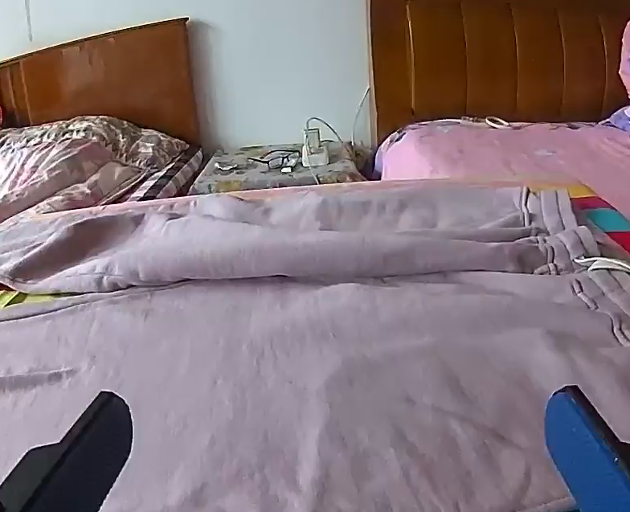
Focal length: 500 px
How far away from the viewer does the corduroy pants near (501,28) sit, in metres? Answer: no corduroy pants visible
Please verify whether the lens is less than 4 m from pixel (112,101). Write 1 for yes and 0 for no. Answer: 1
what is distance of the mauve pants near (257,369) to the camera
Use metres. Answer: 0.323
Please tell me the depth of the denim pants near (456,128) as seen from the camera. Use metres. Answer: not found
